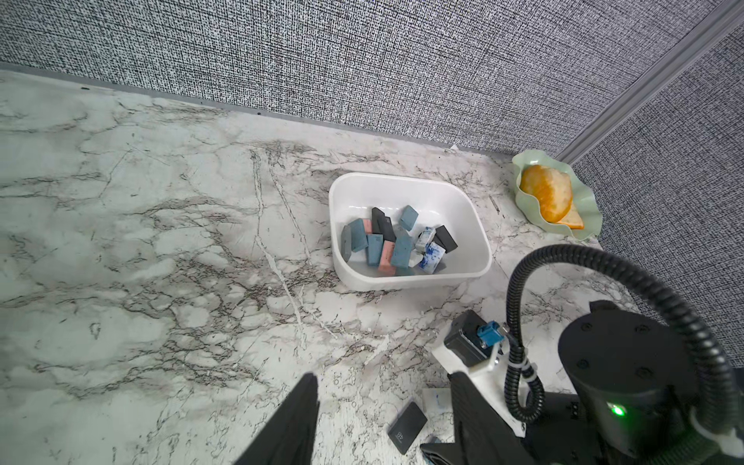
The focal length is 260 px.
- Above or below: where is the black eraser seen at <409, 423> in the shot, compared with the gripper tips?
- below
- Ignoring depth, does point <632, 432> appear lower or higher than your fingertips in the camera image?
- lower
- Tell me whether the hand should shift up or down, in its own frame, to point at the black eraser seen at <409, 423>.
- down
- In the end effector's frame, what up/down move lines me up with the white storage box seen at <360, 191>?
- 0.035 m down
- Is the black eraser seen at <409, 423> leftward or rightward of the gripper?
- right
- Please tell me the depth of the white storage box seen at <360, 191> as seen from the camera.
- 0.403 m
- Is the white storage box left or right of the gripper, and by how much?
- 0.030 m left
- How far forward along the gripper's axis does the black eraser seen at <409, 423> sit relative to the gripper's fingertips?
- 0.113 m
